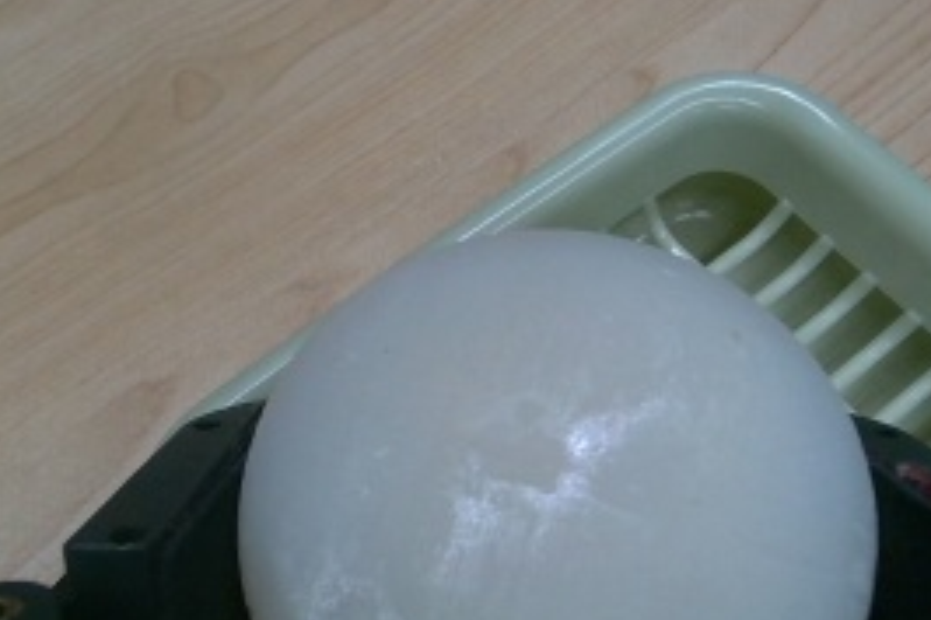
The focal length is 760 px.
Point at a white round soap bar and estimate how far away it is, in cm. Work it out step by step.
Position in the image: (558, 520)
Opposite edges: (243, 528), (873, 528)
Size in the image = 873 − 243 = 630 px
Real size ≈ 6.1 cm
Depth = focal length × real size / size in the image = 760 × 6.1 / 630 = 7.4 cm
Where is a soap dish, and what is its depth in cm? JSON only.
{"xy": [729, 173], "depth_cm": 12.6}
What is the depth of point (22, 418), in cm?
14.1
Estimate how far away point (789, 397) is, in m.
0.075
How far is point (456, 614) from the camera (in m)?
0.067
